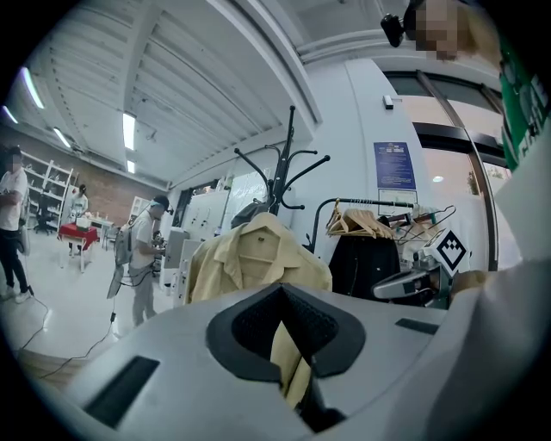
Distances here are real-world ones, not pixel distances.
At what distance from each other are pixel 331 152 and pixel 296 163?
372 mm

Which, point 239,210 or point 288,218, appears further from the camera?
point 288,218

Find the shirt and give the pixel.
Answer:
[250,257]

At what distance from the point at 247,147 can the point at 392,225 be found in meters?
1.981

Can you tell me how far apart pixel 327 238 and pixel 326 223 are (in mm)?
119

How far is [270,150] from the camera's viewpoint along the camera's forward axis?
163.2 cm

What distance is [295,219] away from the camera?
1.145m

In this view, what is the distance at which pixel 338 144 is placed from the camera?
1.094 metres

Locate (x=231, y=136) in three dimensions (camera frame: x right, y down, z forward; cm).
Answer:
(-73.6, -132.4, 178.5)

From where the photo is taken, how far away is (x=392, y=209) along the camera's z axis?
0.733 metres

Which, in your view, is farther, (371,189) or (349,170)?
(349,170)

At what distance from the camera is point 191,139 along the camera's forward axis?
1.895 meters

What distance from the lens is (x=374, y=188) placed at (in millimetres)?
842

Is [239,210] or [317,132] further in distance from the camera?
[317,132]

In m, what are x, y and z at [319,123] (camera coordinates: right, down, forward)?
(0.497, -1.142, 1.289)

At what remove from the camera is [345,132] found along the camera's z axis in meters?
1.075

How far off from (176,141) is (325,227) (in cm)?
298.1

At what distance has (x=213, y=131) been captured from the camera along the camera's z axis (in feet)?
5.514
